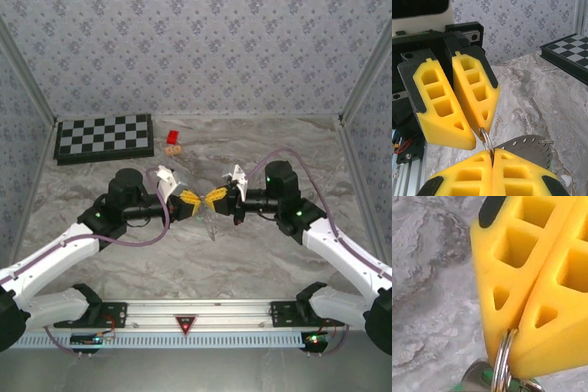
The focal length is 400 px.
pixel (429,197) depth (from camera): 59 centimeters.
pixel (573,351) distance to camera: 10 centimeters.
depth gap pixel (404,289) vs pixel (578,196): 35 centimeters.
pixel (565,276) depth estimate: 11 centimeters.
